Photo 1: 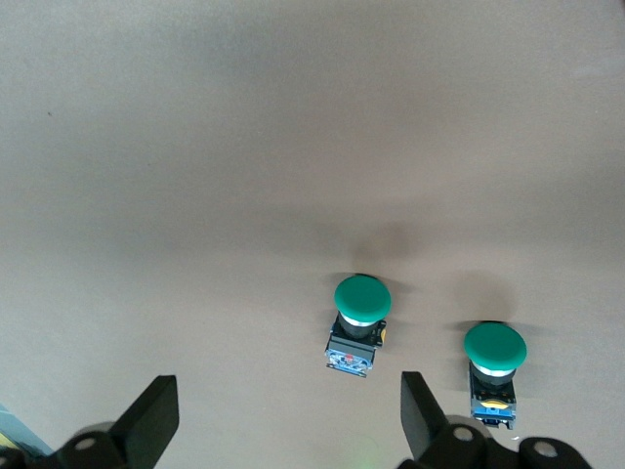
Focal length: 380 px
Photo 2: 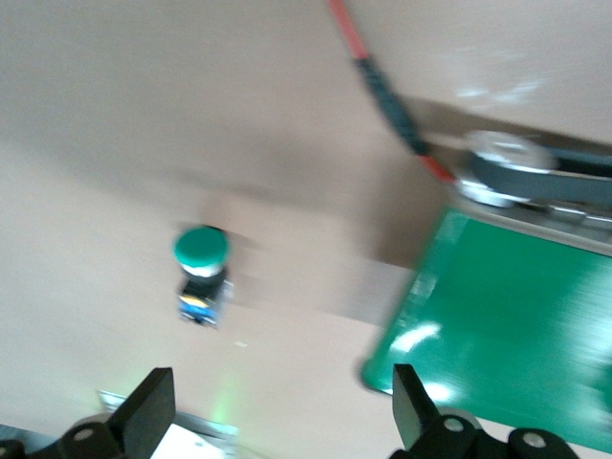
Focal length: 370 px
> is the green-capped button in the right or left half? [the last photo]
left
